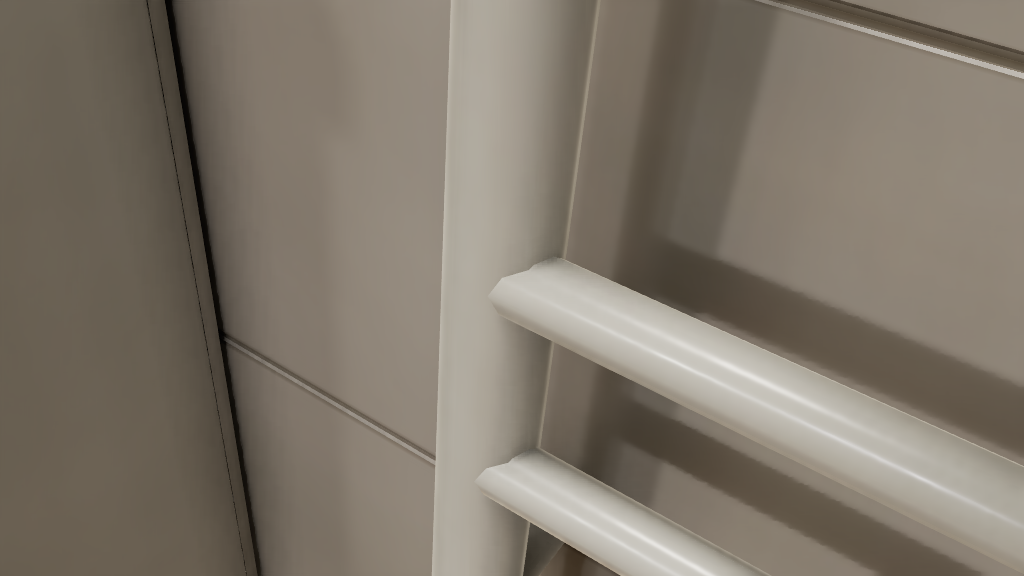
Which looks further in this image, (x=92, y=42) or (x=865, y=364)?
(x=92, y=42)

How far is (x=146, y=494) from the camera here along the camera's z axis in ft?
1.613

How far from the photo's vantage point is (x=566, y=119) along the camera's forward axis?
206 mm

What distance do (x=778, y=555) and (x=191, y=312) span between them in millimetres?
296

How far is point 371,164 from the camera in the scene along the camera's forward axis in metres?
0.362

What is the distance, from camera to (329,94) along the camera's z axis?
356 millimetres

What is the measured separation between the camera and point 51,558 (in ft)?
1.480

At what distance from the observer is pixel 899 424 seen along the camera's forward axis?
7.63 inches

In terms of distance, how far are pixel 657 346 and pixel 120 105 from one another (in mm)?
269

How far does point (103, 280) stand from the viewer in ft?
1.343

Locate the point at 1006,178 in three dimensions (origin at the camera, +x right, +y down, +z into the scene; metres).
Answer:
(0.122, -0.027, 0.231)

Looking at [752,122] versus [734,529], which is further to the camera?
[734,529]

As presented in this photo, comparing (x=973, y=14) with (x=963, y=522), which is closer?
(x=963, y=522)

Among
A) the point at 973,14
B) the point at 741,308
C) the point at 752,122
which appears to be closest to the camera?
the point at 973,14

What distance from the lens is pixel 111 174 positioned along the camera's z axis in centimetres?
39.0

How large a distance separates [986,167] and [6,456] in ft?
1.276

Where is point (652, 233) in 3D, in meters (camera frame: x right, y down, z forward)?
(0.045, -0.018, 0.302)

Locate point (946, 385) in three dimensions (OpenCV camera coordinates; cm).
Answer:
(12.4, 2.8, 26.9)

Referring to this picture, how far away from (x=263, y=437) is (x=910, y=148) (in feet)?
1.287

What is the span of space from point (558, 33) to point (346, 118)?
0.182 metres

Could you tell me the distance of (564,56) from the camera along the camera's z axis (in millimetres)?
195

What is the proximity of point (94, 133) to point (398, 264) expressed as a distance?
13.1 centimetres

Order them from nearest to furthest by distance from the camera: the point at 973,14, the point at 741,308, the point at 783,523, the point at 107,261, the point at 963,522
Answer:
the point at 963,522
the point at 973,14
the point at 741,308
the point at 783,523
the point at 107,261
